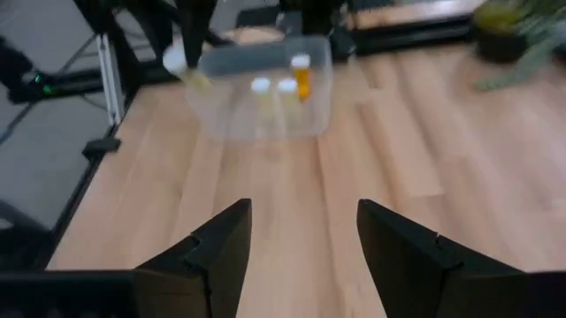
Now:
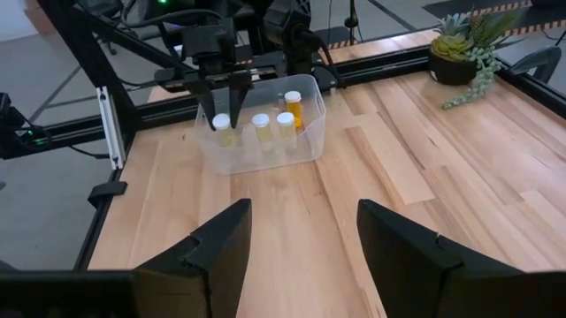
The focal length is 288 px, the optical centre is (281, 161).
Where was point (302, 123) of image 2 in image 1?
[309, 92]
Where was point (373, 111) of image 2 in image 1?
[393, 86]
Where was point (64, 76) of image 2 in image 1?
hidden
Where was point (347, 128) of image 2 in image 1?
[359, 103]
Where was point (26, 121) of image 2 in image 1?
[34, 65]
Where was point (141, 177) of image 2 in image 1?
[136, 136]
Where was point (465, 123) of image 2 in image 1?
[500, 110]
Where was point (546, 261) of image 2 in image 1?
hidden
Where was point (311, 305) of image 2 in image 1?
[282, 293]
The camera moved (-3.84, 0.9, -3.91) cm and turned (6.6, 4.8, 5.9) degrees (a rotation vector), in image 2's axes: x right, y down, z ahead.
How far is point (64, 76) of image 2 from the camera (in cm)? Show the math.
Match in image 1: hidden, so can't triangulate
Depth by eye ≈ 304.8 cm
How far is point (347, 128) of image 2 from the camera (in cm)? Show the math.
Match in image 1: (359, 103)
Lens distortion: small
With the camera's turn undone = (359, 103) rotated by (-6.6, -4.8, -5.9) degrees = (328, 131)
Parallax in x = 328 - 347 = -19 px
Pixels from centre = 328 - 281 = 47 px
Depth = (focal length · move right - pixels from centre · move ahead) / parallax = (288 · (-3.84) - 47 · (-3.91)) / (-19) = (-1105.92 - (-183.77)) / (-19) = -922.15 / (-19) = 48.5 cm
